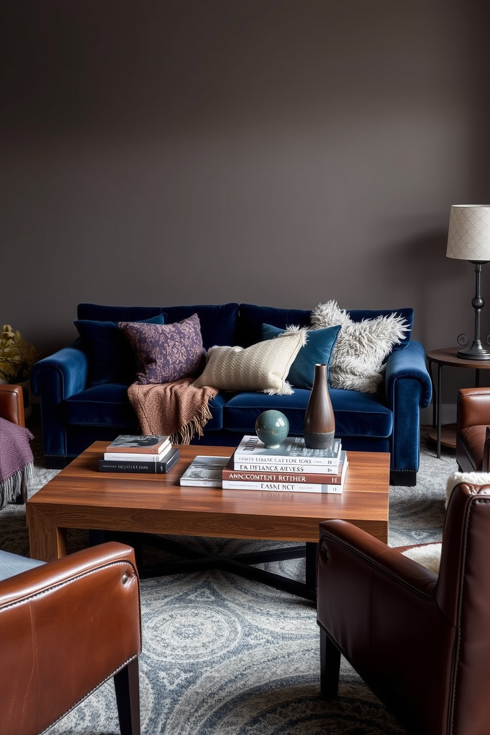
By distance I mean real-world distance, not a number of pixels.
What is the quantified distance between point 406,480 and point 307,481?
4.53 feet

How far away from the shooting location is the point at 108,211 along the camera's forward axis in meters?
4.69

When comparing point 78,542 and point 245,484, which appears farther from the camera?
point 78,542

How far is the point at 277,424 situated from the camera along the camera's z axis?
2404 millimetres

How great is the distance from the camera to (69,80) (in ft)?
15.0

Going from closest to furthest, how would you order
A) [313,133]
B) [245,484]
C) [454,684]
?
[454,684], [245,484], [313,133]

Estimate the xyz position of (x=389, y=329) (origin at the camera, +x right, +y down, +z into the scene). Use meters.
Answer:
(0.80, -0.21, 3.84)

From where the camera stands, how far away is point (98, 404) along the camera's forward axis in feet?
12.0

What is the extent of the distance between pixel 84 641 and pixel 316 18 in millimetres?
4029

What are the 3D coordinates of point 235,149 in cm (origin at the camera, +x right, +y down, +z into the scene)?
(-6, -142, 453)

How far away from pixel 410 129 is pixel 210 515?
314cm

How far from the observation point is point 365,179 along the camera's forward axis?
4.45 metres

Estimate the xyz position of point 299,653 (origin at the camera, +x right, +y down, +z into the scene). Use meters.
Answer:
(0.16, 0.86, 2.09)

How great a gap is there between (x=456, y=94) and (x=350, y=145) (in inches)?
27.6

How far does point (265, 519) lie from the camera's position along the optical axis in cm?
213

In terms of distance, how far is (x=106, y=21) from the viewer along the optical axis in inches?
177

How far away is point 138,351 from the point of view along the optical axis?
3.85 m

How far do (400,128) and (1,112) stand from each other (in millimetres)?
2648

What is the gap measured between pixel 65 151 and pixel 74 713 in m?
3.76

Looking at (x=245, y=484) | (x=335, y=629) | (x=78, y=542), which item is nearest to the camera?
(x=335, y=629)

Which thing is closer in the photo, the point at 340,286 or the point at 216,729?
the point at 216,729

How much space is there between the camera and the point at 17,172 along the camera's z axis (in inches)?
186

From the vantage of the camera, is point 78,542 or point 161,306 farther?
point 161,306
